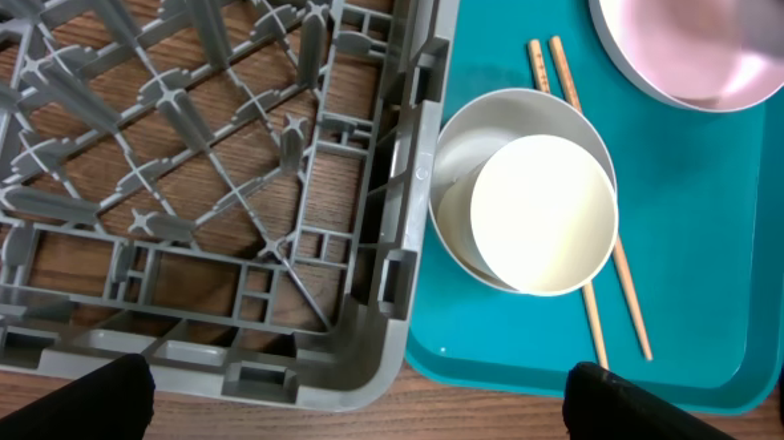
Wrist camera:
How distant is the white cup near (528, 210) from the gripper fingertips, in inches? 5.6 in
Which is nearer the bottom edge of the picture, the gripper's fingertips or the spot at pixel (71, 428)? The spot at pixel (71, 428)
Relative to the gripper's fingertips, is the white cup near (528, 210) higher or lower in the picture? Higher
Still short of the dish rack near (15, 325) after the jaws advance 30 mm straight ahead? Yes
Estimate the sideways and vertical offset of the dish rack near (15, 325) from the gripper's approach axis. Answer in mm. Left by 141 mm, down by 42 mm
